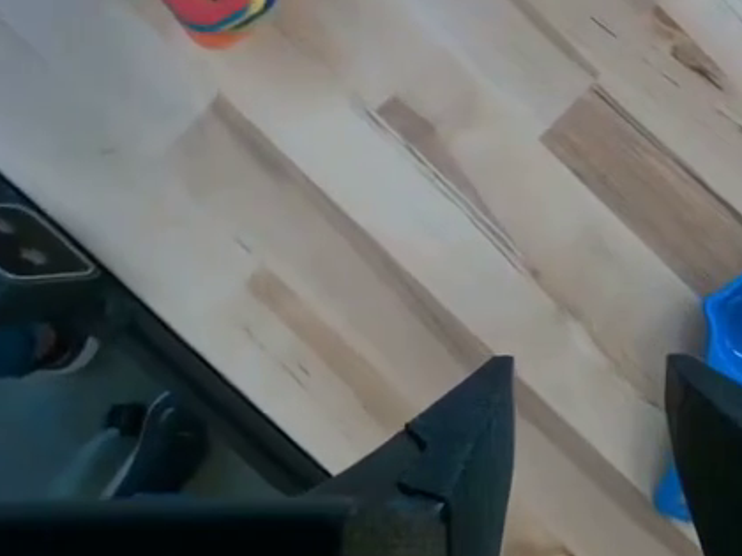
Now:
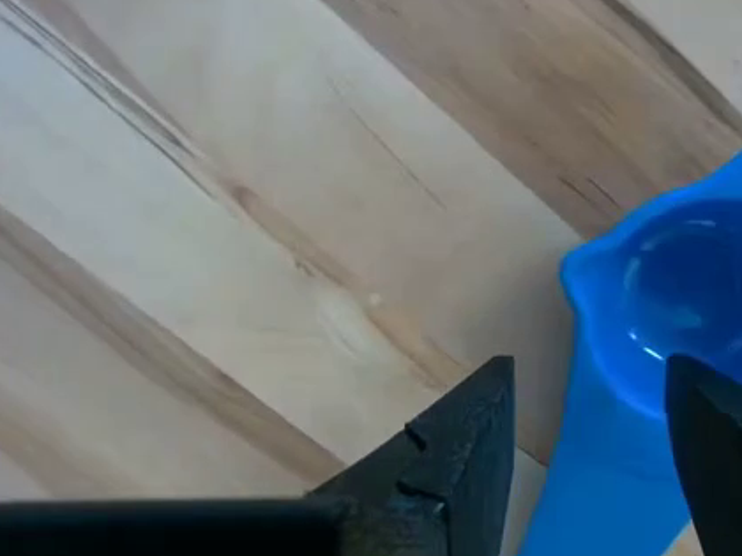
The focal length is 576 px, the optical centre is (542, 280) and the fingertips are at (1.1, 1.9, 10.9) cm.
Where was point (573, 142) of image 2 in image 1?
[695, 252]
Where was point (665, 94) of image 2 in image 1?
[737, 233]
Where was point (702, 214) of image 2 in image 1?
out of view
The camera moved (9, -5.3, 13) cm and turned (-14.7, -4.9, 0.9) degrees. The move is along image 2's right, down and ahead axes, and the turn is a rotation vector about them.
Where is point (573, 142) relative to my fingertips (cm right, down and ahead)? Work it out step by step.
Same point in image 1: (695, 252)
Lens distortion: small
With the camera's turn undone = (695, 252) rotated by (14.7, 4.9, -0.9) degrees = (757, 92)
Disparity in x = 757 - 573 = 184 px
Pixels from centre = 757 - 542 = 215 px
Depth = (focal length * move right - pixels from centre * move ahead) / disparity = (576 * 9 - 215 * 13) / 184 = (5184 - 2795) / 184 = 2389 / 184 = 13.0 cm
Right of the camera = (x - centre x) * depth / focal length = (573 - 542) * 13.0 / 576 = 0.7 cm
Down from the camera = (y - centre y) * depth / focal length = (142 - 280) * 13.0 / 576 = -3.1 cm
Offset = (right, down, depth) - fingertips = (0.7, -3.1, 13.0) - (1.1, 1.9, 10.9) = (-0.4, -5.0, 2.1) cm
Between the fingers? no
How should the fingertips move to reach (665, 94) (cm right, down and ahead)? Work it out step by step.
Same point in image 1: (737, 233)
Lens distortion: small
With the camera's turn undone = (737, 233) rotated by (14.7, 4.9, -0.9) degrees = (805, 69)
Disparity in x = 805 - 665 = 140 px
Pixels from centre = 805 - 542 = 263 px
Depth = (focal length * move right - pixels from centre * move ahead) / disparity = (576 * 9 - 263 * 13) / 140 = (5184 - 3419) / 140 = 1765 / 140 = 12.6 cm
Right of the camera = (x - centre x) * depth / focal length = (665 - 542) * 12.6 / 576 = 2.7 cm
Down from the camera = (y - centre y) * depth / focal length = (94 - 280) * 12.6 / 576 = -4.1 cm
Offset = (right, down, depth) - fingertips = (2.7, -4.1, 12.6) - (1.1, 1.9, 10.9) = (1.6, -6.0, 1.7) cm
Between the fingers? no
